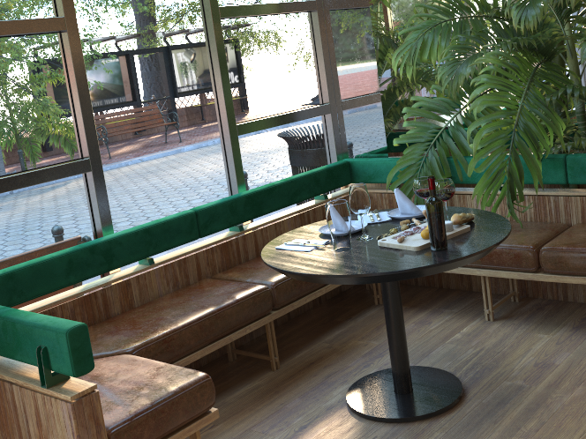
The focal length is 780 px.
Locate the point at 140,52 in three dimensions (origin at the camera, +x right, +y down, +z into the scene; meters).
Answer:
(-0.82, -0.90, 4.17)

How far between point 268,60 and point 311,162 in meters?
0.77

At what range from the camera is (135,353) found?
3388 millimetres

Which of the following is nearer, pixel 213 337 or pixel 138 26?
pixel 213 337

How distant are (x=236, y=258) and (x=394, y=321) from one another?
126 centimetres

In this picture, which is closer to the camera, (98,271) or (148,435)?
(148,435)

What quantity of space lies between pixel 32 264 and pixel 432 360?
1.97 meters

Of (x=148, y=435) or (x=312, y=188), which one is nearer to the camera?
(x=148, y=435)

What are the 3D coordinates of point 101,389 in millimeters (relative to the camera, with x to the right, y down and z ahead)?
(-711, 627, 2992)

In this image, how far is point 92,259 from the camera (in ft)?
12.4

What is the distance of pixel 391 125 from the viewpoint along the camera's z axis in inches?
204

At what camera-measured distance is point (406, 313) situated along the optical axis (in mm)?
4666

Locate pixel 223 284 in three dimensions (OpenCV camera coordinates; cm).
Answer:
(-36, 33, 412)

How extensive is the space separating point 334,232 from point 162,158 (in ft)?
4.63

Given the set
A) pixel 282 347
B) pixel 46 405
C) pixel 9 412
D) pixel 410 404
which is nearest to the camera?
pixel 46 405

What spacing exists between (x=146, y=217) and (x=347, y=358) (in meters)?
1.30

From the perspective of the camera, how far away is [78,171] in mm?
3857

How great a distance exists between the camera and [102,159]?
13.2 feet

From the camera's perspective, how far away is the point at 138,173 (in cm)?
420

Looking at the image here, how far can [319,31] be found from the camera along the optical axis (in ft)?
17.0

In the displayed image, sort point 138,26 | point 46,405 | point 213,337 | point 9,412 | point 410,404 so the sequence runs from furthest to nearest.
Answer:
point 138,26 → point 213,337 → point 410,404 → point 9,412 → point 46,405

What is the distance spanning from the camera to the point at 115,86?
4.06 m

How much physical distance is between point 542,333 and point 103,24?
2.77 meters
